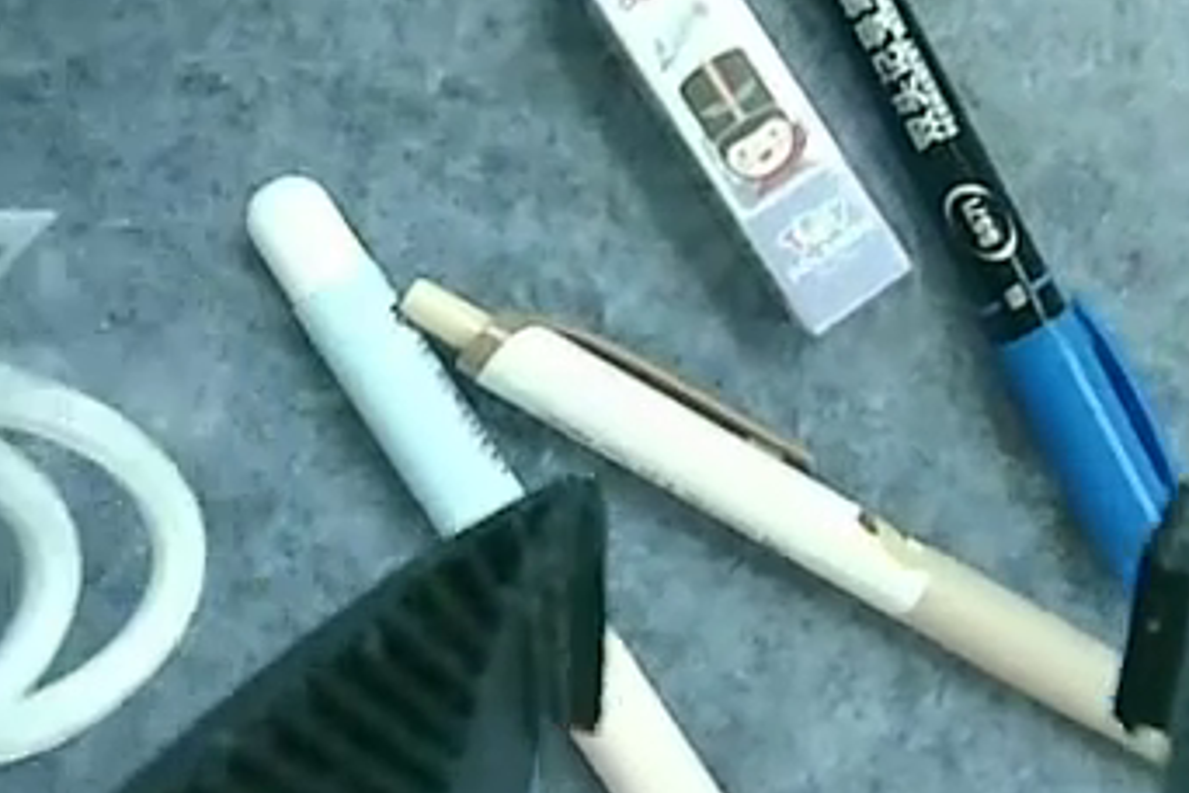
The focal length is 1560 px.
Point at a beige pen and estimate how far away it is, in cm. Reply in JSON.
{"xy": [752, 495], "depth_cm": 20.6}
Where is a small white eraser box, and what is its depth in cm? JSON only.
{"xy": [728, 106], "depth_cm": 19.8}
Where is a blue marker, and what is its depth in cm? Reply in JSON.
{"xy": [905, 106], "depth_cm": 20.5}
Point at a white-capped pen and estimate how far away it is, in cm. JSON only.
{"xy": [384, 363], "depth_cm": 20.2}
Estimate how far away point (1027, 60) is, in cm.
21.7
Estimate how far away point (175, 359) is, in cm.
20.8
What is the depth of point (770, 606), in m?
0.22
